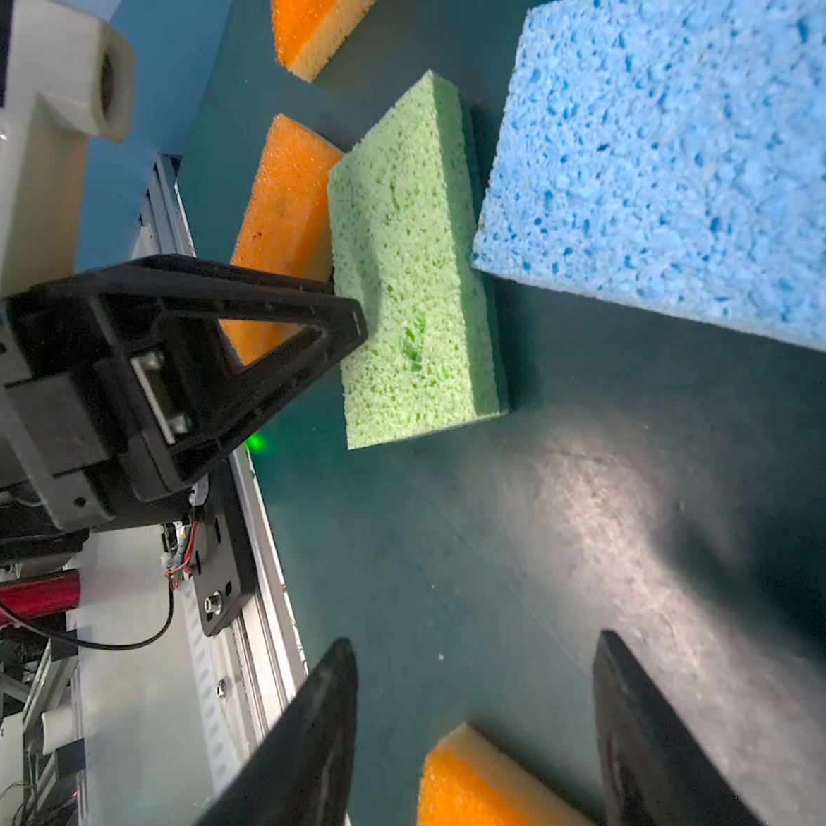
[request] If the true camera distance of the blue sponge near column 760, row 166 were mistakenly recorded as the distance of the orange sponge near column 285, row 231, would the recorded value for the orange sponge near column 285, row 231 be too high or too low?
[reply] too low
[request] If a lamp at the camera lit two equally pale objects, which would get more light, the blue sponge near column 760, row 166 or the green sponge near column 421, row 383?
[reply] the blue sponge
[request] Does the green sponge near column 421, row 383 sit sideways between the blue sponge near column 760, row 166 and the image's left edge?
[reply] yes
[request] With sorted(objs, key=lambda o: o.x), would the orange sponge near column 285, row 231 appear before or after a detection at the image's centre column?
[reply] before
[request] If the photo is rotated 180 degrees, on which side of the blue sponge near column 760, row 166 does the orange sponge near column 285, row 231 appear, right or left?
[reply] right
